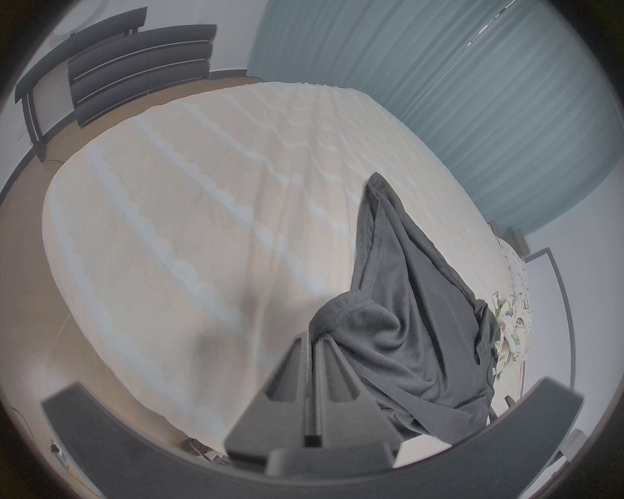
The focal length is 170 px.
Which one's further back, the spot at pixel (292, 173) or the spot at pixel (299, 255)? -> spot at pixel (292, 173)
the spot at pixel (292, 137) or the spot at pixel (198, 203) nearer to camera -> spot at pixel (198, 203)
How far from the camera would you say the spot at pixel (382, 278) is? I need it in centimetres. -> 18.8
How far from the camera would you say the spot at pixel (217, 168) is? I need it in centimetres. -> 16.6
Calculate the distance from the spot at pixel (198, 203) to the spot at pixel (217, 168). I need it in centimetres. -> 5.5
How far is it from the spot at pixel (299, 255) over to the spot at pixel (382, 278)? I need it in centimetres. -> 10.2
